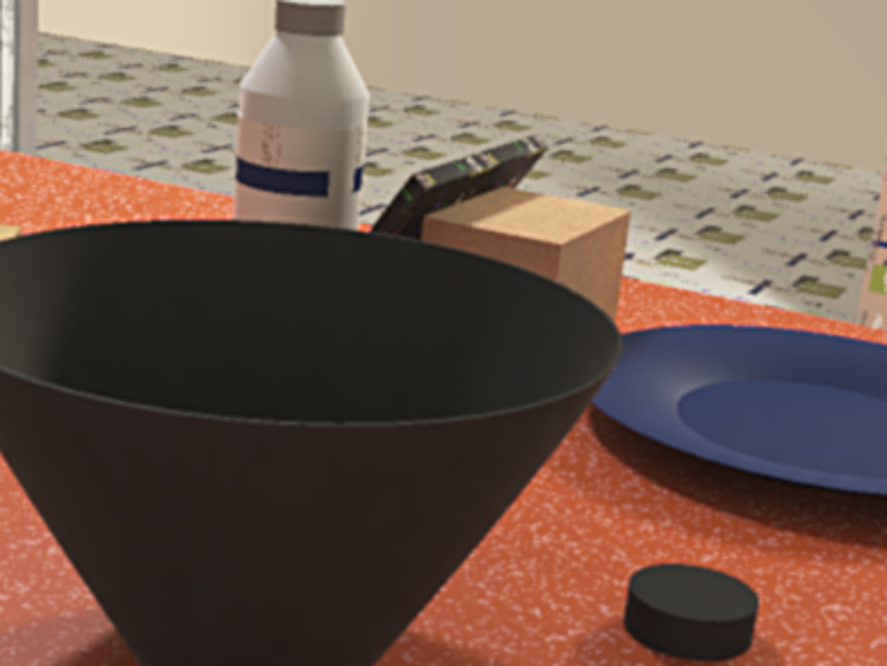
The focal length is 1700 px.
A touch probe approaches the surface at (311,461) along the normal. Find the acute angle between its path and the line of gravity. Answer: Approx. 65°
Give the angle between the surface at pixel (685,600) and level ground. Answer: Approx. 0°
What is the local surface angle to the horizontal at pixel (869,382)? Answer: Approx. 22°
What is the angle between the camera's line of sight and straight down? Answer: Approx. 73°
